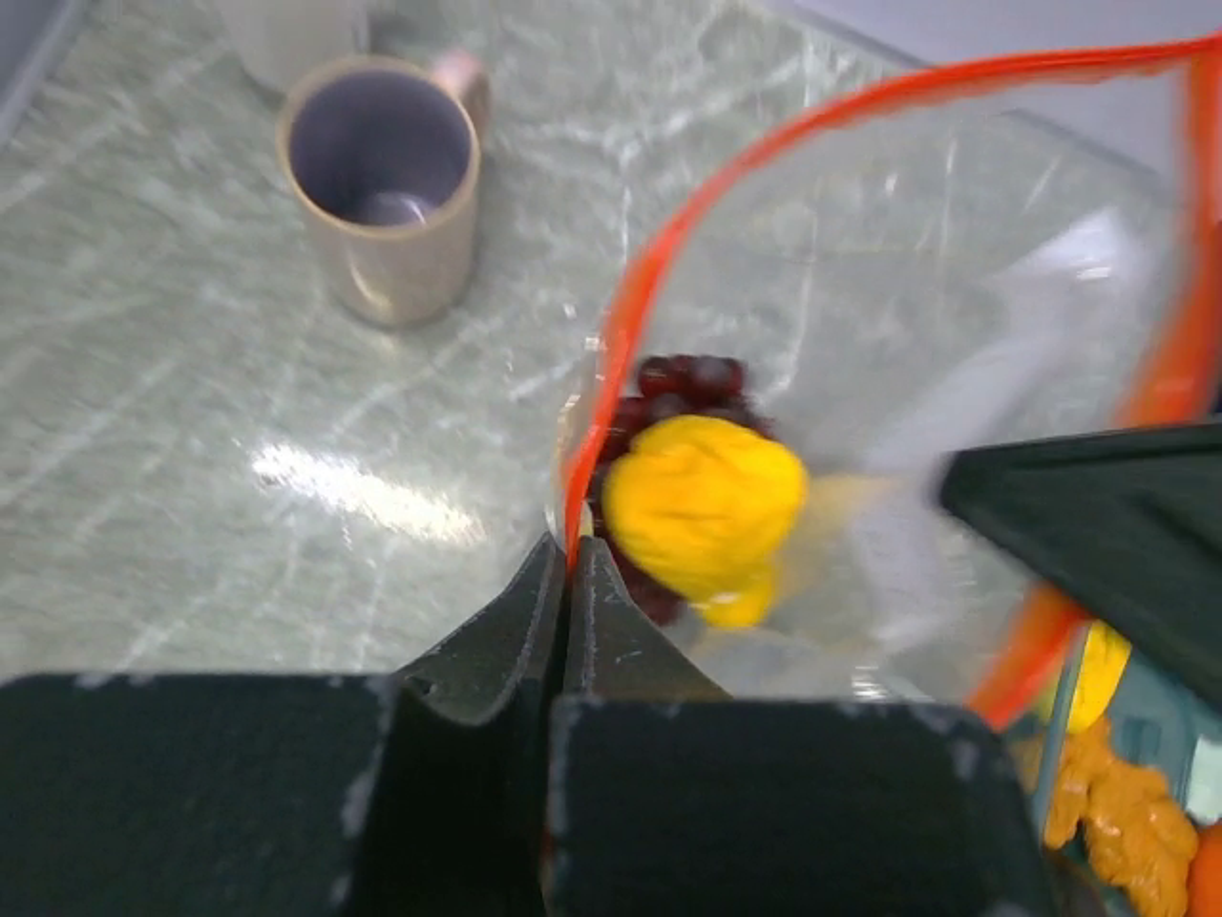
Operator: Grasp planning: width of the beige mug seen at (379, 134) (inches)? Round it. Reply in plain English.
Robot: Maybe 3 inches.
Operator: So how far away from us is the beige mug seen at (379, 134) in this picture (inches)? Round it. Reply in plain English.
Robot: The camera is 15 inches from the beige mug seen at (379, 134).
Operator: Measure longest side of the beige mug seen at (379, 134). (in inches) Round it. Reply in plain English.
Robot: Approximately 5 inches.
